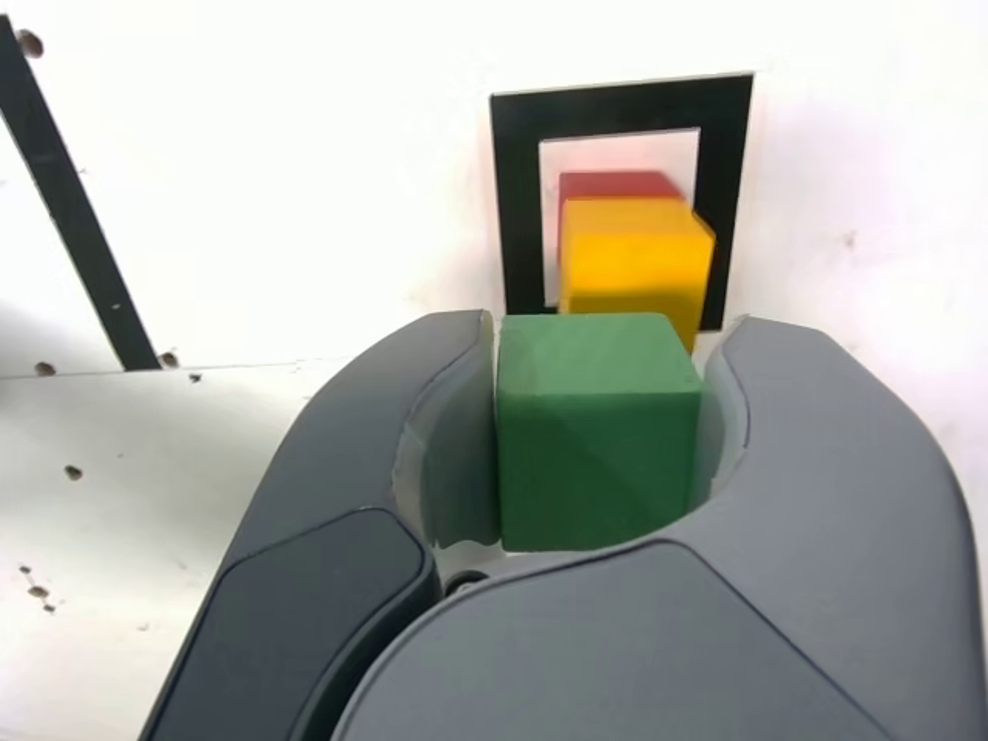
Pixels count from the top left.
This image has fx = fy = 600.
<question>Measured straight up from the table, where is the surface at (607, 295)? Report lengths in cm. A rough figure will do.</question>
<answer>8</answer>
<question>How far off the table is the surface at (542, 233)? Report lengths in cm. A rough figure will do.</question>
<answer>0</answer>
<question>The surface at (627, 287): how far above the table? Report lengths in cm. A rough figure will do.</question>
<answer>8</answer>
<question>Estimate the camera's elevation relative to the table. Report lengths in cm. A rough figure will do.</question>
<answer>25</answer>
